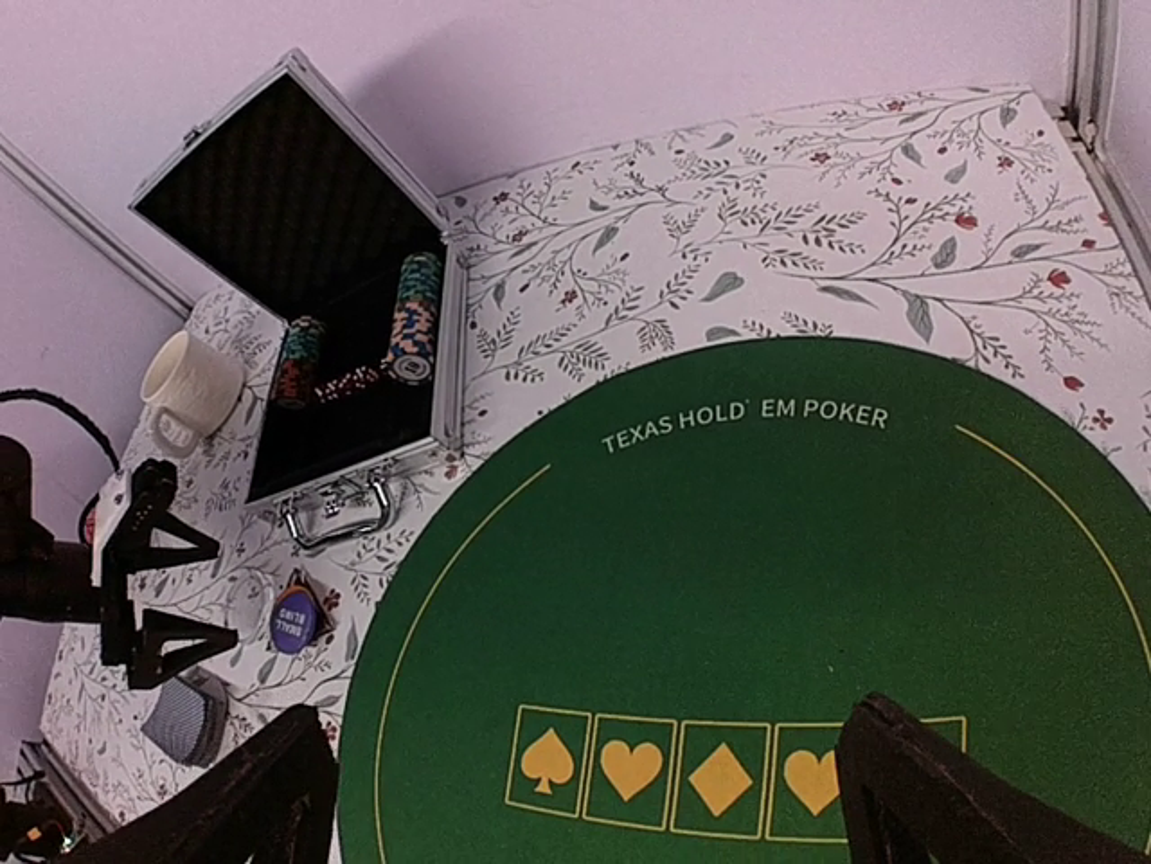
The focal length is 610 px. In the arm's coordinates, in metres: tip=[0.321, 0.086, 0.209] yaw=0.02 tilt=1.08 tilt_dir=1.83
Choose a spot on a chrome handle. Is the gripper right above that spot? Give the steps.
Chrome handle: pixel (378, 485)
Where the gripper would land: (765, 759)
Offset right in the picture ≈ -0.226 m
Offset up in the picture ≈ 0.184 m
Picture right, in the arm's axes = (cos(yaw), sin(yaw)) = (cos(0.02), sin(0.02)) = (1.000, 0.020)
Picture up, in the arm's axes = (-sin(yaw), cos(yaw)) = (-0.020, 1.000)
Move = offset right × picture right + offset up × picture up = -0.226 × (1.000, 0.020) + 0.184 × (-0.020, 1.000) = (-0.230, 0.179) m
Target = tip + move = (0.321, 0.086) + (-0.230, 0.179) = (0.091, 0.265) m
Distance to move = √((-0.230)² + 0.179²) = 0.291 m
Lined up (within 0.02 m)? 0.291 ≥ 0.02, so no
